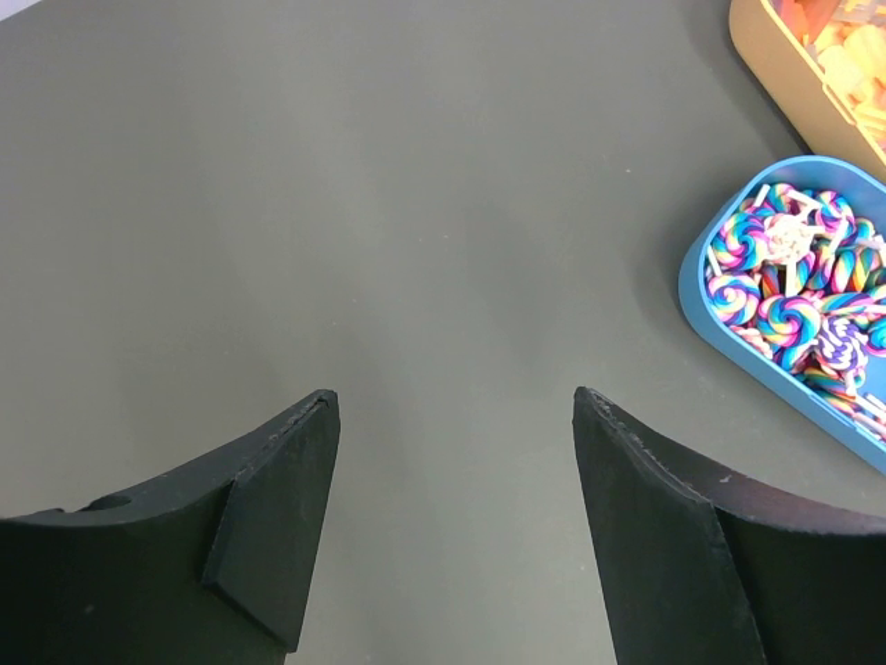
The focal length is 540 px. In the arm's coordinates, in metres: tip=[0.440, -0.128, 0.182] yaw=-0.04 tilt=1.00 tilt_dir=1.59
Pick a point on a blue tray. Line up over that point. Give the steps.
Blue tray: pixel (800, 172)
Where the gripper would land: (483, 403)
Gap right in the image ≈ 0.162 m
Gap up in the image ≈ 0.114 m
Image right, in the arm's axes = (cos(yaw), sin(yaw)) = (cos(-0.04), sin(-0.04)) = (0.999, -0.040)
Image up, in the arm's axes = (-sin(yaw), cos(yaw)) = (0.040, 0.999)
Move = gap right · image right + gap up · image up = 0.162 · (0.999, -0.040) + 0.114 · (0.040, 0.999) = (0.166, 0.107) m
Target = tip + move = (0.440, -0.128) + (0.166, 0.107) = (0.606, -0.021) m
Length of the move = √(0.166² + 0.107²) = 0.197 m
Already lined up (within 0.02 m)? 0.197 ≥ 0.02, so no
